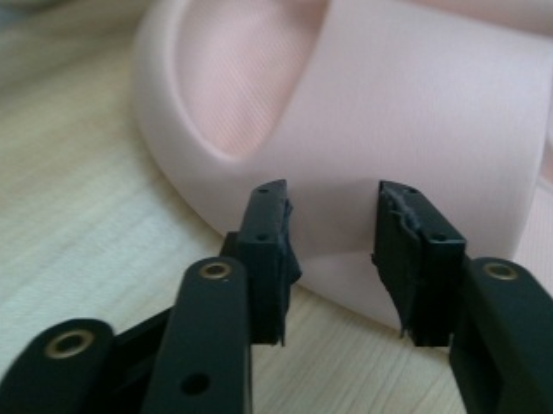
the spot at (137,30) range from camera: 168 millimetres.
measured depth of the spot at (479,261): 72 millimetres.
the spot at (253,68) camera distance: 160 millimetres.
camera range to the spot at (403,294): 80 millimetres.
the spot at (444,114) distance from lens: 96 millimetres.
